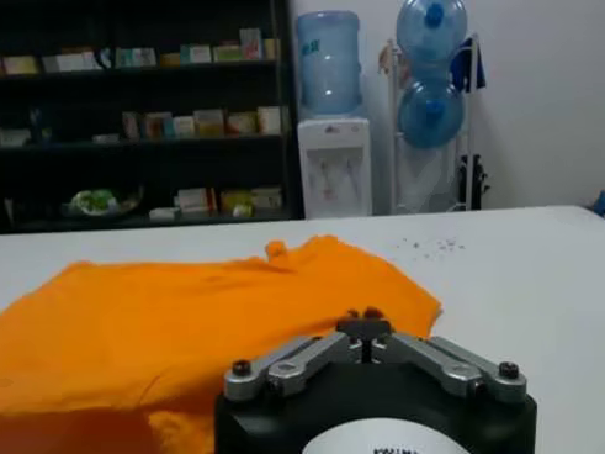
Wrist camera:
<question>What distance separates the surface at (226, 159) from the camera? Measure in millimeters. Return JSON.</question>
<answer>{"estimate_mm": 2141}</answer>
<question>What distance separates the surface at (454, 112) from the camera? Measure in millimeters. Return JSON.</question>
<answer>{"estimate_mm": 1530}</answer>
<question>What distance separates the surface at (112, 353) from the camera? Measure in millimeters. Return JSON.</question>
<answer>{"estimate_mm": 441}</answer>
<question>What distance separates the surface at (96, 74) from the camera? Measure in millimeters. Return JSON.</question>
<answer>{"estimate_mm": 1840}</answer>
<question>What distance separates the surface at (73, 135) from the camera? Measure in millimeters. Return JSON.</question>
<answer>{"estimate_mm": 2227}</answer>
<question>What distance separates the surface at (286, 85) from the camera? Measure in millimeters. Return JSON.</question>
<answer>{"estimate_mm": 1969}</answer>
